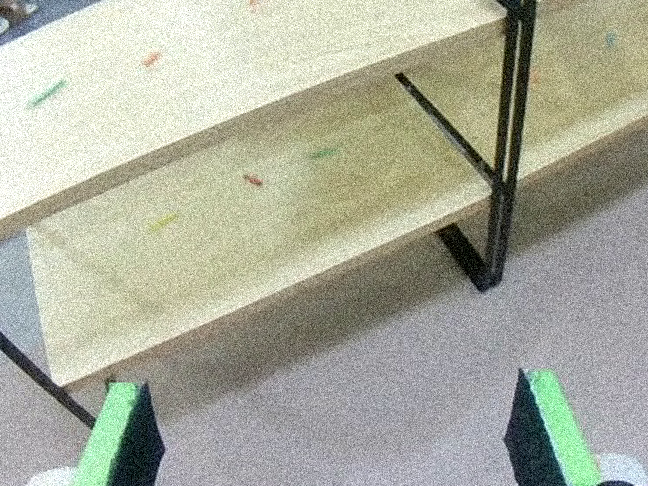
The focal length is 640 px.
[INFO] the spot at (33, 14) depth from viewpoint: 228 cm
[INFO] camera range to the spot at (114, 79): 39 cm
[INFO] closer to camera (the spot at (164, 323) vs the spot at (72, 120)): the spot at (72, 120)
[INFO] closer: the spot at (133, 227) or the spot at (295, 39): the spot at (295, 39)
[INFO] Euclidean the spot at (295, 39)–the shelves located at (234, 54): 4 cm
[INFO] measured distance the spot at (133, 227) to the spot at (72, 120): 19 cm
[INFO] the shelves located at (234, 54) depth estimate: 39 cm
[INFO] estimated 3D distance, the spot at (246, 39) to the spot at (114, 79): 9 cm
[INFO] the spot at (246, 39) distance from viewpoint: 40 cm
